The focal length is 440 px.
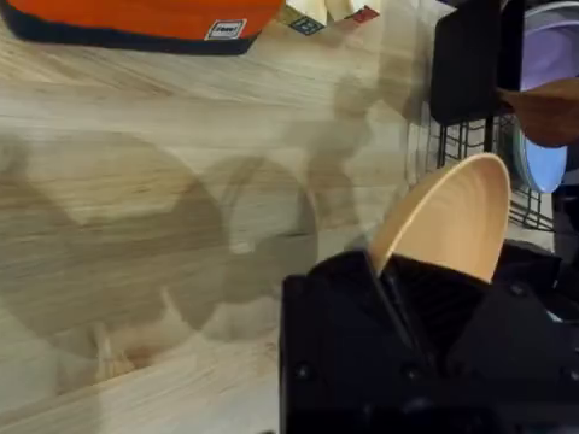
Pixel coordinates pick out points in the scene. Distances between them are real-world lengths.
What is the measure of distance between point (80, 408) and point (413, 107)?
0.536 metres

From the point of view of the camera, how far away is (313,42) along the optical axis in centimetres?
49.7

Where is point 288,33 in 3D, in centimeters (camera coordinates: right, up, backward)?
(-0.1, 19.7, -47.3)

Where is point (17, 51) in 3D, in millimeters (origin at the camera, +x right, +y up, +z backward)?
(-192, 117, -304)

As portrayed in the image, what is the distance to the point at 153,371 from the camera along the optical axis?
36.4 cm

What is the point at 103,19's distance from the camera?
30.3 cm

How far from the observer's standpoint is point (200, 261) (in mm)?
396

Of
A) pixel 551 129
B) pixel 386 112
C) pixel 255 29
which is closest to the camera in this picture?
pixel 255 29

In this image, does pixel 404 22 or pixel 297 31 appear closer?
pixel 297 31

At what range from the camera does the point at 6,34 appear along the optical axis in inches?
11.80

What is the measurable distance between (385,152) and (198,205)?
0.287m

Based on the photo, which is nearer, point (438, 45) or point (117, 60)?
point (117, 60)

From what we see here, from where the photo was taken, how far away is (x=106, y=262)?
34.1cm

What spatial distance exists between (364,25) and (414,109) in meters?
0.137

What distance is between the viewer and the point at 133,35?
0.337m

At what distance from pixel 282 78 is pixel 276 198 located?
0.417ft

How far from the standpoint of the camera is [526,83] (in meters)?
0.747

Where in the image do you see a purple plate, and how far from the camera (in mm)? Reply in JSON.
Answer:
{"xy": [560, 50], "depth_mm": 680}
